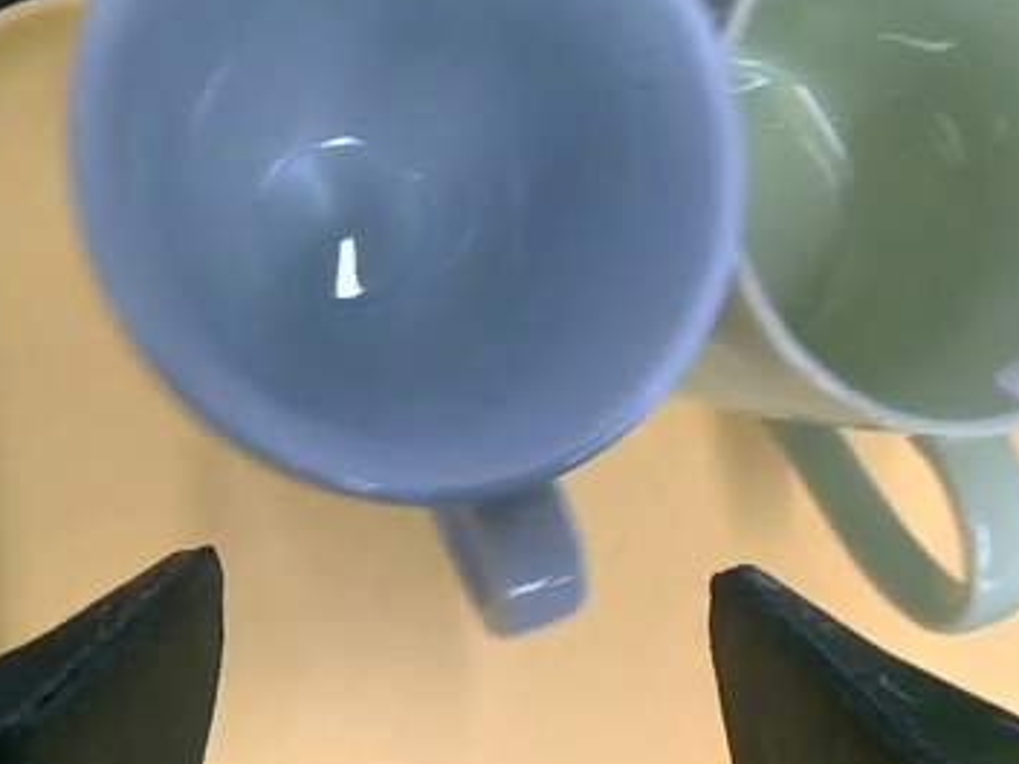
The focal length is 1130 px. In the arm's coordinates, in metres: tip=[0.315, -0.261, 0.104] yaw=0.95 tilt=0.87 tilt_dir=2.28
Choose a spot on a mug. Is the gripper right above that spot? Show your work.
Mug: at (962, 88)
Going straight down, the gripper lands at: (356, 526)
Offset right in the image ~ 0.103 m
Offset up in the image ~ 0.086 m
Image right, in the arm's axes = (cos(yaw), sin(yaw)) = (cos(0.95), sin(0.95)) = (0.582, 0.813)
Image up, in the arm's axes = (-sin(yaw), cos(yaw)) = (-0.813, 0.582)
Move = offset right * image right + offset up * image up = 0.103 * (0.582, 0.813) + 0.086 * (-0.813, 0.582) = (-0.010, 0.134) m
Target = tip + move = (0.315, -0.261) + (-0.010, 0.134) = (0.305, -0.127) m
Length of the move = sqrt((-0.010)**2 + 0.134**2) = 0.134 m
Lined up (within 0.02 m)? 0.134 >= 0.02, so no
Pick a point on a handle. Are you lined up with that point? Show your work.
Handle: at (982, 473)
Going straight down, the gripper lands at: (356, 526)
Offset right in the image ~ 0.091 m
Offset up in the image ~ 0.015 m
Image right, in the arm's axes = (cos(yaw), sin(yaw)) = (cos(0.95), sin(0.95)) = (0.582, 0.813)
Image up, in the arm's axes = (-sin(yaw), cos(yaw)) = (-0.813, 0.582)
Move = offset right * image right + offset up * image up = 0.091 * (0.582, 0.813) + 0.015 * (-0.813, 0.582) = (0.041, 0.083) m
Target = tip + move = (0.315, -0.261) + (0.041, 0.083) = (0.356, -0.178) m
Length of the move = sqrt(0.041**2 + 0.083**2) = 0.093 m
Lined up (within 0.02 m)? 0.093 >= 0.02, so no
